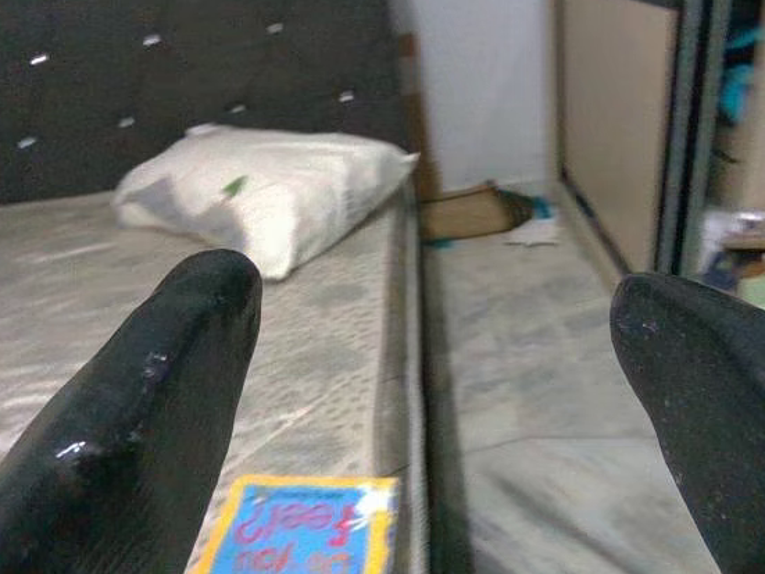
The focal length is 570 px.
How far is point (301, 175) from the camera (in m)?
0.942
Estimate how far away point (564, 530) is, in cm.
89.0
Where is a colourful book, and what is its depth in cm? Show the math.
Location: (303, 530)
Edge pixels: (213, 530), (394, 530)
Size in pixels = 394 - 213 = 181 px
True size: about 16.3 cm
Depth = focal length * true size / size in pixels = 570 * 16.3 / 181 = 51.3 cm
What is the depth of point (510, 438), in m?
1.060
